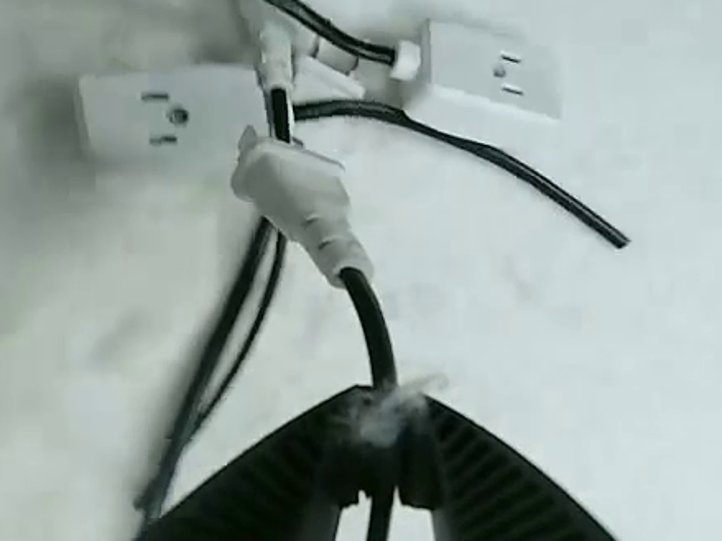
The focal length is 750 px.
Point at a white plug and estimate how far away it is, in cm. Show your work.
Pixel: (485, 84)
Opposite edges: (471, 136), (498, 33)
Span in pixels = sqrt((498 - 471)^2 + (136 - 33)^2) = 106 px
Actual span ≈ 3.7 cm
Depth = focal length * actual span / span in pixels = 750 * 3.7 / 106 = 26.2 cm
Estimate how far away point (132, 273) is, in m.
0.215
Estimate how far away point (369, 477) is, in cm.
12.3
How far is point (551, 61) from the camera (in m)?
0.268
